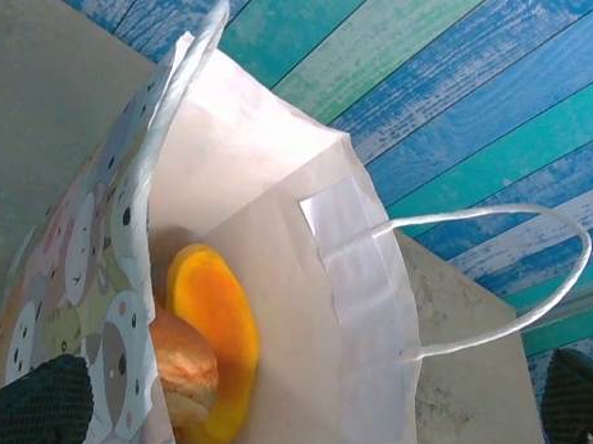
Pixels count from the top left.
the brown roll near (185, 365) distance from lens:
23.1 centimetres
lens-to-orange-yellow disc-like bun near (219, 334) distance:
31.1 centimetres
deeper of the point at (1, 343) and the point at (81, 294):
The point at (1, 343)
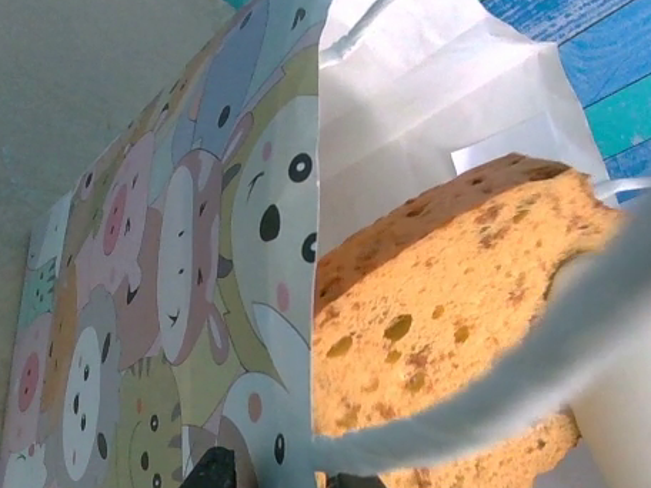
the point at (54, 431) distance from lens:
20.0 centimetres
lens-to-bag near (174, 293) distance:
14.1 centimetres
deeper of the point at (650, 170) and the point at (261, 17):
The point at (650, 170)
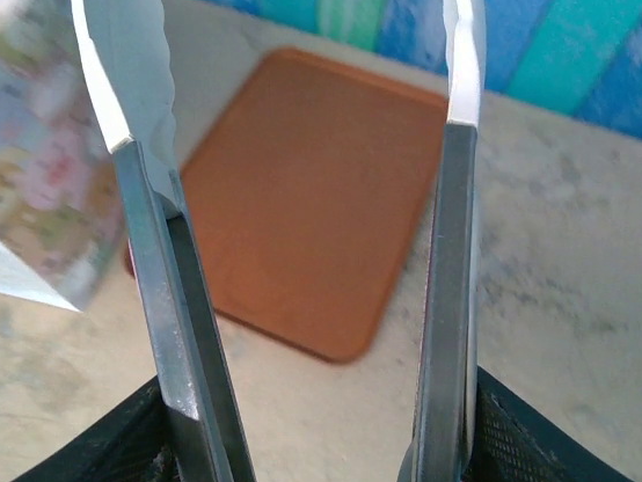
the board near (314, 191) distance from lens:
51.7 centimetres
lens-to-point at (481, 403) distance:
7.9 centimetres
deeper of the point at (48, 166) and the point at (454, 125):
The point at (48, 166)
